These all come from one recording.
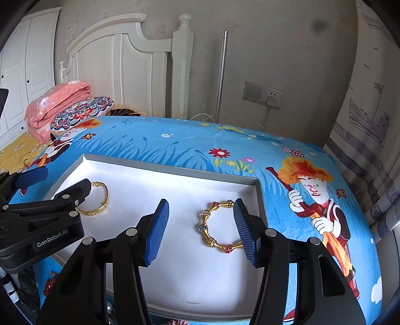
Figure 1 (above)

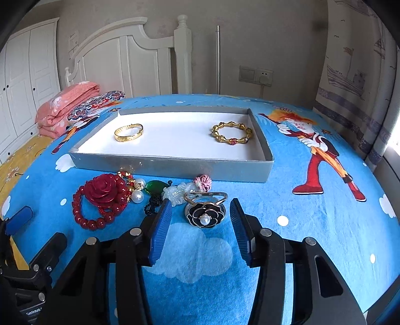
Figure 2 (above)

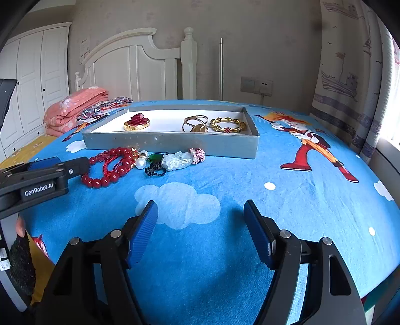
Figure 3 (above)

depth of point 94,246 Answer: 62 millimetres.
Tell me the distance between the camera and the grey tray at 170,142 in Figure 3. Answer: 197 millimetres.
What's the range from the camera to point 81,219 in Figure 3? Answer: 108 millimetres.
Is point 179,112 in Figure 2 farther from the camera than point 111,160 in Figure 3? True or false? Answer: True.
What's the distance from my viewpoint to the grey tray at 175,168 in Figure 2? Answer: 166 millimetres.
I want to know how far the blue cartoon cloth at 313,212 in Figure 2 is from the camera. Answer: 131 millimetres.
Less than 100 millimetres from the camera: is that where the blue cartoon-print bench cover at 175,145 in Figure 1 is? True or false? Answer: False.
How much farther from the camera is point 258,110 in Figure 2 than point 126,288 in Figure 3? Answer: 333 millimetres.
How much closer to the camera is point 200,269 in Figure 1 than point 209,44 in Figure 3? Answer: 546 millimetres.
